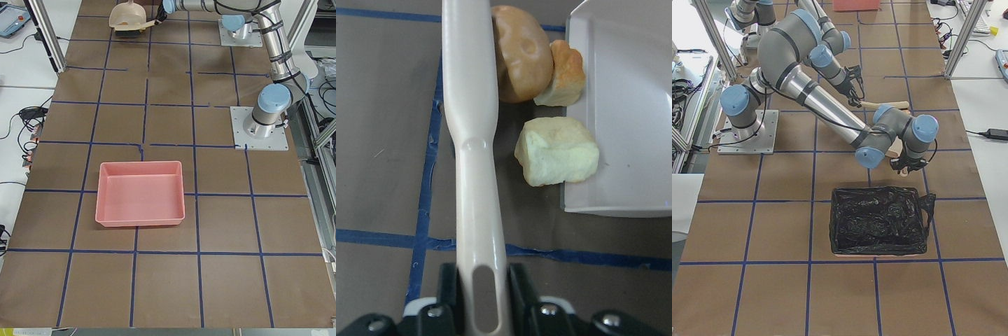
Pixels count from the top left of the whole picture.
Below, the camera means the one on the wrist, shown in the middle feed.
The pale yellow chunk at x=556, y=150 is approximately 6.5 cm in width.
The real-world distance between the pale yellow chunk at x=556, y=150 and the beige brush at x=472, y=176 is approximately 10.1 cm.
